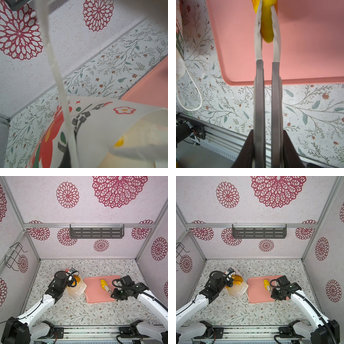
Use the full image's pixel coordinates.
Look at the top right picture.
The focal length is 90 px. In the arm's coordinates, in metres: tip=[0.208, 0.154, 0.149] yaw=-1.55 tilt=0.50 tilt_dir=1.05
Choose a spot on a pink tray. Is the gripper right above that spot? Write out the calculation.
Pink tray: pixel (339, 43)
Spot straight below the gripper: (292, 92)
Offset right in the picture ≈ 0.075 m
Offset up in the picture ≈ 0.094 m
Picture right, in the arm's axes = (cos(yaw), sin(yaw)) = (cos(-1.55), sin(-1.55)) = (0.021, -1.000)
Picture up, in the arm's axes = (-sin(yaw), cos(yaw)) = (1.000, 0.021)
Move = offset right × picture right + offset up × picture up = 0.075 × (0.021, -1.000) + 0.094 × (1.000, 0.021) = (0.096, -0.073) m
Goal = tip + move = (0.208, 0.154) + (0.096, -0.073) = (0.304, 0.081) m
Length of the move = √(0.096² + (-0.073)²) = 0.121 m
Lined up (within 0.02 m)? 0.121 ≥ 0.02, so no
